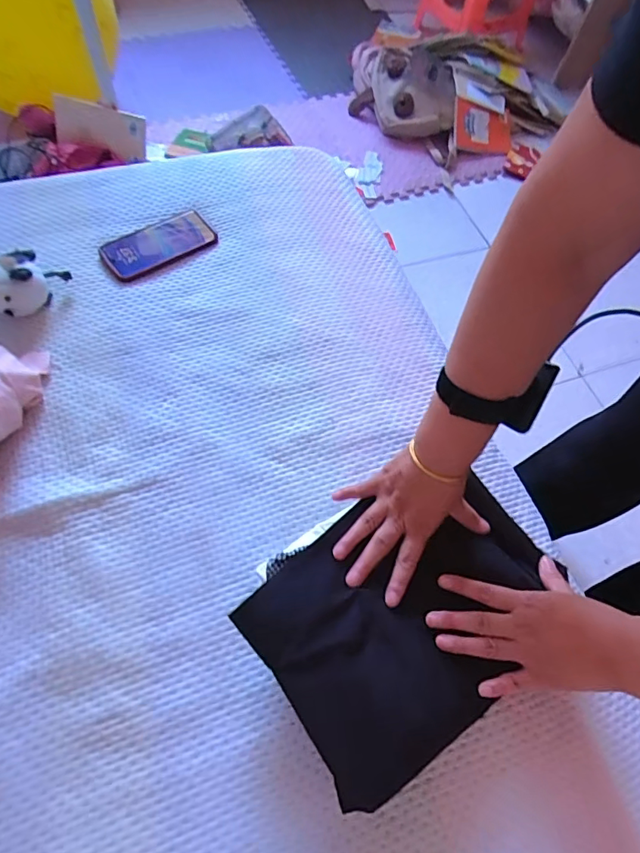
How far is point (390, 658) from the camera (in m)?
0.447
